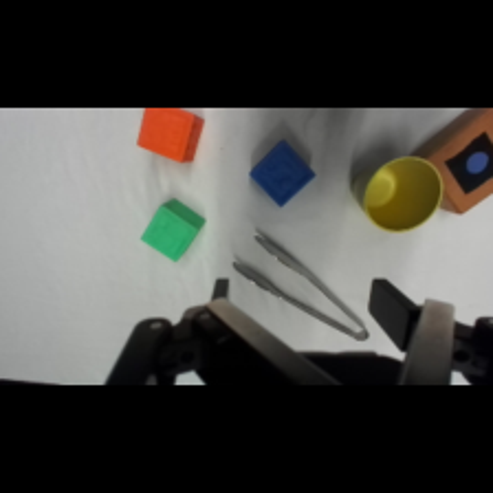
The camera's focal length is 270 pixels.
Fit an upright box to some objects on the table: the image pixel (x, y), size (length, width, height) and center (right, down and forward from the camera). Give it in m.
yellow cup: [403, 194]; [0.081, 0.074, 0.080]; [0.169, -0.066, 0.314] m
green cube: [172, 229]; [0.061, 0.057, 0.051]; [-0.094, -0.026, 0.363] m
metal tongs: [287, 260]; [0.215, 0.064, 0.015]; [0.086, 0.066, 0.396] m

